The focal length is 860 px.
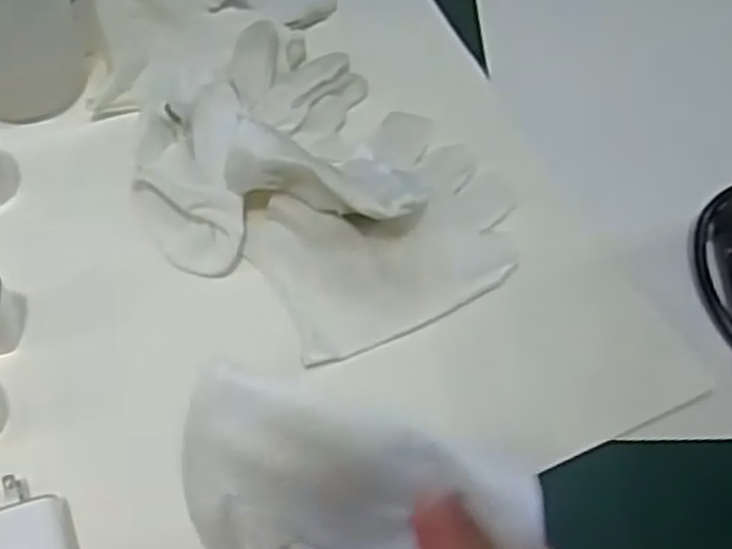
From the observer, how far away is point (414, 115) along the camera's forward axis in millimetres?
533

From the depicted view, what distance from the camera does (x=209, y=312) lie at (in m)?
0.476

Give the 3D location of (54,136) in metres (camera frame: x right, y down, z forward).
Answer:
(-0.186, -0.083, 0.492)

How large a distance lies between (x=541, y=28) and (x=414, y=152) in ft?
0.438

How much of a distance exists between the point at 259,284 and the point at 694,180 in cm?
26.4

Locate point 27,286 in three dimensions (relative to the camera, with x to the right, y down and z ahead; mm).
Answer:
(-194, 7, 466)

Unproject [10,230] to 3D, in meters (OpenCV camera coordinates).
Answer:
(-0.206, -0.026, 0.471)

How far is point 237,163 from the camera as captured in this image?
0.445 meters

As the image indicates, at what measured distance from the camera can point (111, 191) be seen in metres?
0.489

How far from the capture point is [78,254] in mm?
479

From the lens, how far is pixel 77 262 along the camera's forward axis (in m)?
0.478

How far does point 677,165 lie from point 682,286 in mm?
91

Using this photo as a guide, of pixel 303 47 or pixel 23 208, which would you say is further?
pixel 303 47

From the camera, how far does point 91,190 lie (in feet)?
1.601

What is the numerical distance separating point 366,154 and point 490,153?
0.240 feet

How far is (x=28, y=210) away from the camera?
0.477 metres

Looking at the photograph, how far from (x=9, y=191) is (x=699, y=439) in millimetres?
390

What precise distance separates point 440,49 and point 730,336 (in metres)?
0.233

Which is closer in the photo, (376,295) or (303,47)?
(376,295)

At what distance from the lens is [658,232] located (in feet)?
1.711
